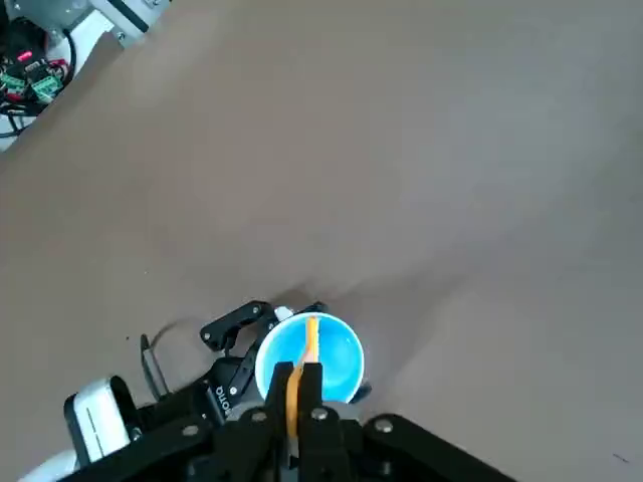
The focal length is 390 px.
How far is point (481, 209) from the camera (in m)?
0.340
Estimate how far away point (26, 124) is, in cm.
49.0
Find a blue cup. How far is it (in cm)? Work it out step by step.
Location: (284, 343)
Edges: (258, 353), (363, 359)
Size in the image = √((363 − 258)² + (359 − 353)²) = 105 px
Actual size ≈ 7.6 cm
Depth = focal length × actual size / size in the image = 390 × 7.6 / 105 = 28.2 cm
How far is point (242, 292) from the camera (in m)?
0.389
